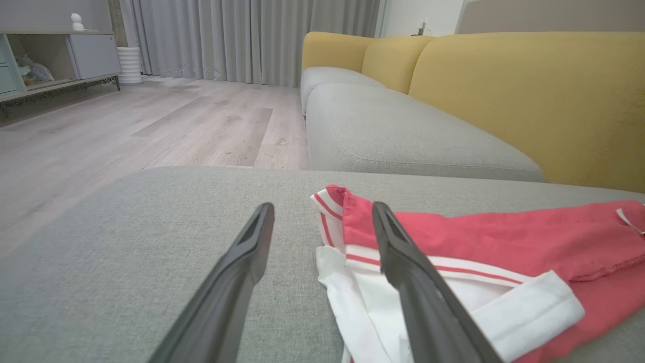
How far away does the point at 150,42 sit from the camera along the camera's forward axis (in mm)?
2883

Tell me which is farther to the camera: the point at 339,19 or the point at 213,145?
the point at 339,19

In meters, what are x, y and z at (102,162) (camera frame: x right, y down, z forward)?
(-0.973, -0.133, 1.058)

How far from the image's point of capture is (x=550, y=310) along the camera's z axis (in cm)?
14.0

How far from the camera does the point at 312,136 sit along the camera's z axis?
36.96 inches

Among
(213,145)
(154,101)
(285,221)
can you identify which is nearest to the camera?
(285,221)

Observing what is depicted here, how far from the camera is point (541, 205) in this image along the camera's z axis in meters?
0.319

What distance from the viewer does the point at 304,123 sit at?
1857 millimetres

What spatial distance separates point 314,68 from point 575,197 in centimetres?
218.9

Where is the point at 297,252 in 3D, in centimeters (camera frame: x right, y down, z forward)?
(-2.1, 5.1, 20.8)

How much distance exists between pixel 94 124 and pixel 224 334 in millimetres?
1981

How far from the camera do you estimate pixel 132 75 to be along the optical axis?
242.2 cm

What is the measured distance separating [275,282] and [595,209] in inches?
14.61

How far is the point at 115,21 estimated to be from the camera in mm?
2239

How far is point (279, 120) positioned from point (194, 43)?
6.854ft

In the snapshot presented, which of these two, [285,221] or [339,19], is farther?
[339,19]

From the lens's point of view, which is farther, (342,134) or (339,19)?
(339,19)

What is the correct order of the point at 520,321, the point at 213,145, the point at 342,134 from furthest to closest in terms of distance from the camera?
the point at 213,145 > the point at 342,134 > the point at 520,321

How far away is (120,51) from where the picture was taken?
2.254 metres

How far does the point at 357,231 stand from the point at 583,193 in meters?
0.467

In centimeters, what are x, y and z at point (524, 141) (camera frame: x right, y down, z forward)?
(59.7, -14.9, 70.4)

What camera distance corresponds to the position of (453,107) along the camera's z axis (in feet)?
3.449

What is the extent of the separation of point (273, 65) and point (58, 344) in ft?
11.594
